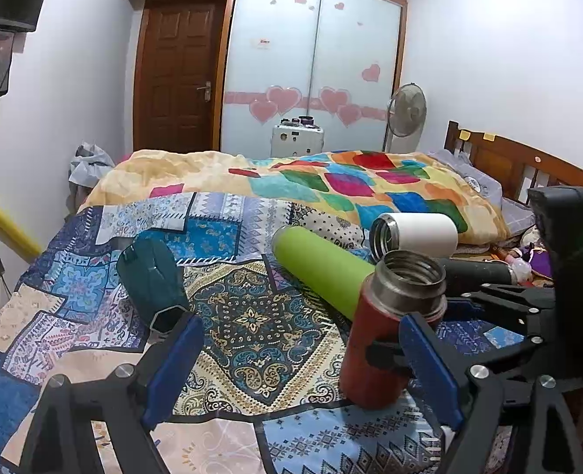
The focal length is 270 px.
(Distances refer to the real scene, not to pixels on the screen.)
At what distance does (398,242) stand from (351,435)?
10.48 inches

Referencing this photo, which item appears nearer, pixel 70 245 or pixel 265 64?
pixel 70 245

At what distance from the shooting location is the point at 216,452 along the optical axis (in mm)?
142

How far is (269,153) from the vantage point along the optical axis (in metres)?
2.16

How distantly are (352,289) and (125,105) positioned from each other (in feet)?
9.47

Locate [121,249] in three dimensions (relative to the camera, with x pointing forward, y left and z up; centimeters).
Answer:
(50.3, 36.8, -2.5)

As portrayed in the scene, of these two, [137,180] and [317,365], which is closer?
[317,365]

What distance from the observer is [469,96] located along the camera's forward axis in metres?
1.32

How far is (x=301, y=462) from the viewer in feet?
0.46

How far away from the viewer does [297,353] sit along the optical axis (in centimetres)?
24.4

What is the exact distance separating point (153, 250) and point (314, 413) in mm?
226

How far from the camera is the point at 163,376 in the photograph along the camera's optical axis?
71mm

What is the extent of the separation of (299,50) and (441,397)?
232.6cm

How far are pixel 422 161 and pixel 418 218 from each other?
3.573ft

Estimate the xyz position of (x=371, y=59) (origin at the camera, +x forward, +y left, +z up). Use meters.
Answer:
(1.915, -0.680, 1.553)

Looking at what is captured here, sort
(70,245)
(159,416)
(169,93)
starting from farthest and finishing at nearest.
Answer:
1. (169,93)
2. (70,245)
3. (159,416)

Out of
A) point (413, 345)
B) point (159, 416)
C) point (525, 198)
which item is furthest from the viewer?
point (525, 198)

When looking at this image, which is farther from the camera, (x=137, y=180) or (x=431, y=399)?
(x=137, y=180)

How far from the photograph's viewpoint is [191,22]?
6.212 ft

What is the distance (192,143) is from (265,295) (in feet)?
8.49

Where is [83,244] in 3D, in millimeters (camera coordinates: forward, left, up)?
(507, 498, -15)

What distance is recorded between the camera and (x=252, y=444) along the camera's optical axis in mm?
152

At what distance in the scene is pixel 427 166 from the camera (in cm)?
110.2
